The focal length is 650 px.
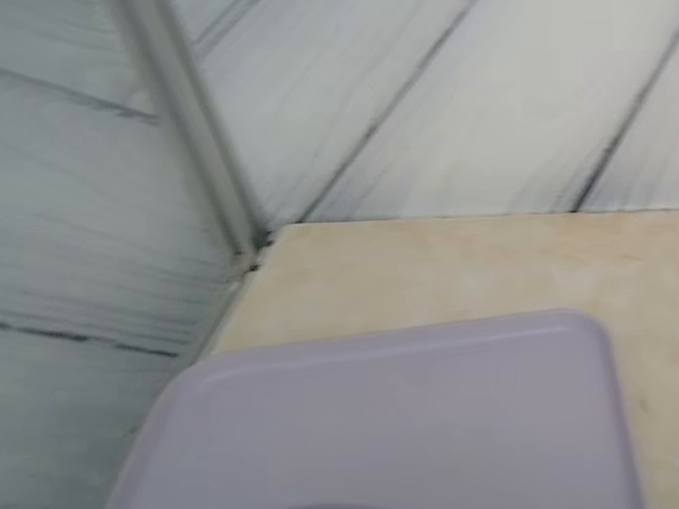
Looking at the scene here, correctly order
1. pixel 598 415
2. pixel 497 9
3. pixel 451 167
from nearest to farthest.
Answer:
pixel 598 415 < pixel 497 9 < pixel 451 167

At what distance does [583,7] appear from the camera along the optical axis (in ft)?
1.31

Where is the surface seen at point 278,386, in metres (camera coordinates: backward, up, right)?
(-0.429, -0.074, -0.030)

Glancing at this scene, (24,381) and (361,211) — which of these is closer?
(24,381)

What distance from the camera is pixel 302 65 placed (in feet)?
1.59

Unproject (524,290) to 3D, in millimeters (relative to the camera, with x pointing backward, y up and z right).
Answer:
(-430, -24, 124)

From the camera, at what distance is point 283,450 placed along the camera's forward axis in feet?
1.28

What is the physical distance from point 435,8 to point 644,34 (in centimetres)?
14.2

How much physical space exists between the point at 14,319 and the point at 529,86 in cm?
33.4

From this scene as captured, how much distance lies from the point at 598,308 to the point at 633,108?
137 mm

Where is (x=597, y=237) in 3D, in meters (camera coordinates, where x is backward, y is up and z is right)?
(-0.448, 0.011, 0.185)

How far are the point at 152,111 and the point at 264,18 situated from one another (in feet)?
0.34

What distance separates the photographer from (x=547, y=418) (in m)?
0.35

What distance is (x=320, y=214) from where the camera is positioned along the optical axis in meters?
0.54

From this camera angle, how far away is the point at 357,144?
0.50 metres

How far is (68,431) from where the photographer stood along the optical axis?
0.48 meters

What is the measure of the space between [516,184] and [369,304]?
134 mm

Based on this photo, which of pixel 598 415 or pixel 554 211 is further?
pixel 554 211

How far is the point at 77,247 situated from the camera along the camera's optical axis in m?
0.50

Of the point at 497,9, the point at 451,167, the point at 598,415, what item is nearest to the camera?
the point at 598,415

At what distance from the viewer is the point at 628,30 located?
395mm

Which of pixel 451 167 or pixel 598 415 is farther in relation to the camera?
pixel 451 167

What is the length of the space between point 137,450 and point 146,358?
0.11m
